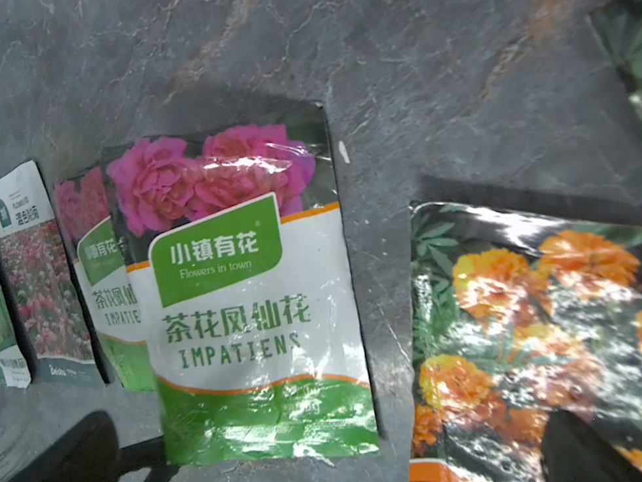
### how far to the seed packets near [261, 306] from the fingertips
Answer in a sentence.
Measured from the fingertips, the seed packets near [261, 306] are 0.098 meters away.

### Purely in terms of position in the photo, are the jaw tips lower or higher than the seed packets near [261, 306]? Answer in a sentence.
The jaw tips are lower in the photo.

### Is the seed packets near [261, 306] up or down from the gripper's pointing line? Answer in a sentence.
For pointing at the seed packets near [261, 306], the required vertical shift in the gripper's frame is down.

